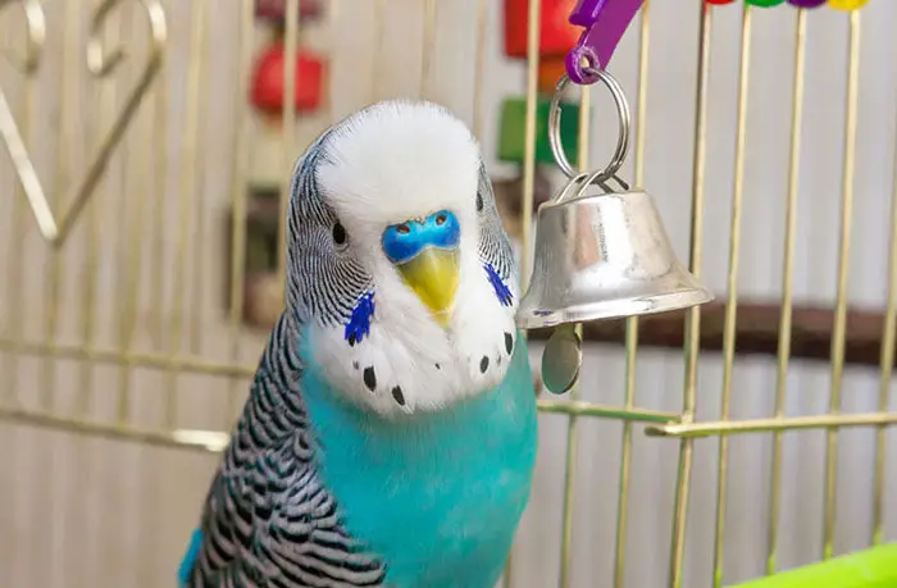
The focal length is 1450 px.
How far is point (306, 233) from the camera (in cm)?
19.6
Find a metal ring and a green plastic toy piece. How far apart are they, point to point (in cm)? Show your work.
Metal ring: at (622, 124), depth ≈ 16.8 cm
Green plastic toy piece: at (542, 145), depth ≈ 27.4 cm
Gap across the image ≈ 0.9 cm
Depth gap = 27.4 − 16.8 = 10.6 cm
Distance = √(gap across the image² + depth gap²) = √(0.9² + 10.6²) = 10.6 cm
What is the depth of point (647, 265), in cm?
16.6
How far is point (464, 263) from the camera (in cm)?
18.4
